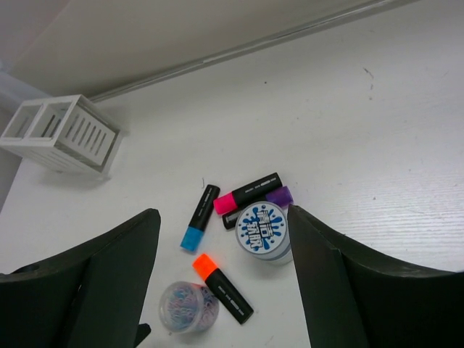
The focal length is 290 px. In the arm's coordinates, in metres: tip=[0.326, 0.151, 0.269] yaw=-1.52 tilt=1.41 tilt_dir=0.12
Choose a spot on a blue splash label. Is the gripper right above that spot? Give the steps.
Blue splash label: pixel (262, 229)
Going straight down, the gripper lands at: (313, 284)
Offset right in the image ≈ -0.036 m
Offset up in the image ≈ 0.052 m
Image right, in the arm's axes = (cos(yaw), sin(yaw)) = (cos(-1.52), sin(-1.52)) = (0.051, -0.999)
Image up, in the arm's axes = (-sin(yaw), cos(yaw)) = (0.999, 0.051)
Move = offset right × image right + offset up × image up = -0.036 × (0.051, -0.999) + 0.052 × (0.999, 0.051) = (0.050, 0.039) m
Target = tip + move = (0.326, 0.151) + (0.050, 0.039) = (0.376, 0.190) m
Length of the move = √(0.050² + 0.039²) = 0.063 m
Lined up (within 0.02 m)? 0.063 ≥ 0.02, so no
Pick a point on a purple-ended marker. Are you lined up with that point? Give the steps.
Purple-ended marker: pixel (279, 196)
Going straight down, the gripper lands at: (313, 284)
Offset right in the image ≈ -0.026 m
Offset up in the image ≈ 0.112 m
Image right, in the arm's axes = (cos(yaw), sin(yaw)) = (cos(-1.52), sin(-1.52)) = (0.051, -0.999)
Image up, in the arm's axes = (-sin(yaw), cos(yaw)) = (0.999, 0.051)
Move = offset right × image right + offset up × image up = -0.026 × (0.051, -0.999) + 0.112 × (0.999, 0.051) = (0.111, 0.032) m
Target = tip + move = (0.326, 0.151) + (0.111, 0.032) = (0.437, 0.183) m
Length of the move = √(0.111² + 0.032²) = 0.116 m
Lined up (within 0.02 m)? 0.116 ≥ 0.02, so no
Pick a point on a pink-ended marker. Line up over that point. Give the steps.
Pink-ended marker: pixel (246, 193)
Going straight down, the gripper lands at: (313, 284)
Offset right in the image ≈ -0.073 m
Offset up in the image ≈ 0.128 m
Image right, in the arm's axes = (cos(yaw), sin(yaw)) = (cos(-1.52), sin(-1.52)) = (0.051, -0.999)
Image up, in the arm's axes = (-sin(yaw), cos(yaw)) = (0.999, 0.051)
Move = offset right × image right + offset up × image up = -0.073 × (0.051, -0.999) + 0.128 × (0.999, 0.051) = (0.124, 0.079) m
Target = tip + move = (0.326, 0.151) + (0.124, 0.079) = (0.450, 0.230) m
Length of the move = √(0.124² + 0.079²) = 0.147 m
Lined up already (within 0.02 m)? 0.147 ≥ 0.02, so no
